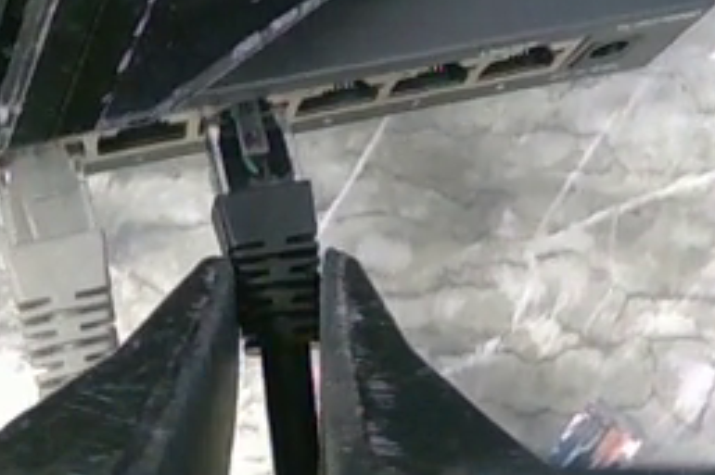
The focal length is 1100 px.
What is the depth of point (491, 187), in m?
0.203
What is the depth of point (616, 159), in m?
0.202
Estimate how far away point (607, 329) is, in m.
0.199
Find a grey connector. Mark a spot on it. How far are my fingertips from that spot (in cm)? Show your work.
Where the fingertips would meet: at (276, 285), depth ~ 14.9 cm
Grey connector: at (57, 254), depth ~ 14.6 cm
Forward = object depth - fingertip depth = 14.6 - 14.9 = -0.3 cm
Right of the fingertips ~ -2.9 cm
Down from the fingertips ~ -0.5 cm
Distance = sqrt(forward**2 + right**2 + down**2) = sqrt((-0.3)**2 + (-2.9)**2 + (-0.5)**2) = 3.0 cm
